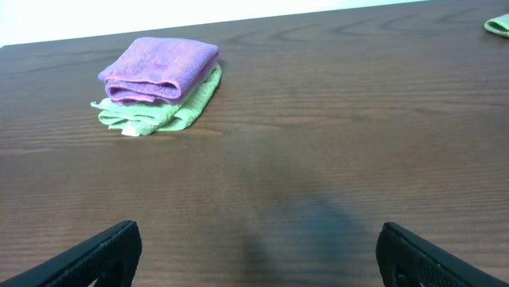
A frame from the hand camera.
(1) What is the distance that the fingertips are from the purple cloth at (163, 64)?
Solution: About 28.5 cm
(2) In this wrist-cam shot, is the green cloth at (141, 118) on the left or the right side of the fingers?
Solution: Left
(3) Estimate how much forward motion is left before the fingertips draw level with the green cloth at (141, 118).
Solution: About 22.7 cm
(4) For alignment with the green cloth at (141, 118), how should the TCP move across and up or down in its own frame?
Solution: Left 14.0 cm, then down 3.9 cm
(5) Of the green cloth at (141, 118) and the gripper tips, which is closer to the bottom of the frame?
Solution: The gripper tips
